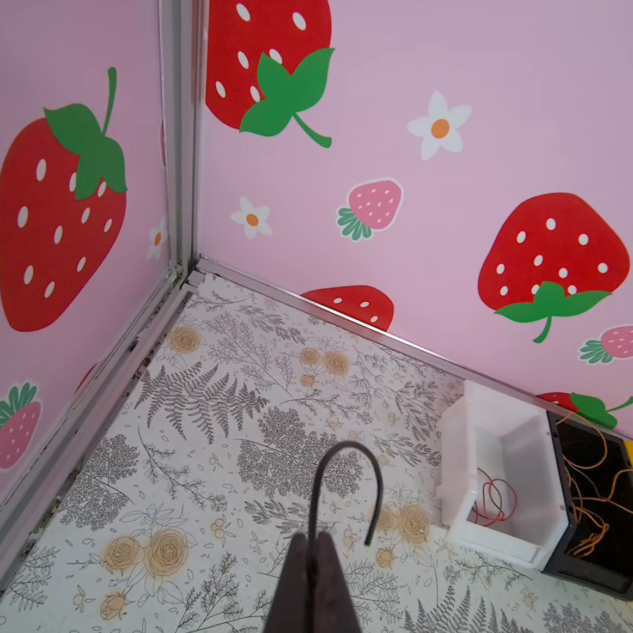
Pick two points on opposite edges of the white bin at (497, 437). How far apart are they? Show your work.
True size ≈ 19.4 cm
Edge pixels: (477, 550), (528, 403)
Apparent size = √((528 - 477)² + (550 - 403)²) = 156 px
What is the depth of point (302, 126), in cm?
42.7
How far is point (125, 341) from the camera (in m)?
0.499
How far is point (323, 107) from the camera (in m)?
0.409
